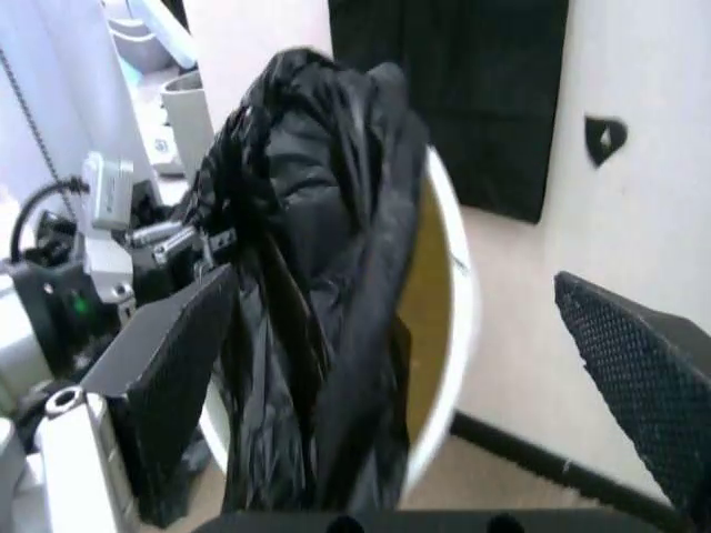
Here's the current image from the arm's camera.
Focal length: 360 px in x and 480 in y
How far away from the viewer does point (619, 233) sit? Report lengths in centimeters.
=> approx. 47.0 centimeters
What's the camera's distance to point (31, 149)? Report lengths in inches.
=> approx. 42.2 inches
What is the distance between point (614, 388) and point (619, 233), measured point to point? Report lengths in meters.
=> approx. 0.474 meters
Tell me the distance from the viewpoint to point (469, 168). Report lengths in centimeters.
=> approx. 51.4 centimeters
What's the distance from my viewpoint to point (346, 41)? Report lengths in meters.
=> approx. 0.511 meters
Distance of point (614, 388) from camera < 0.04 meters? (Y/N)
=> N
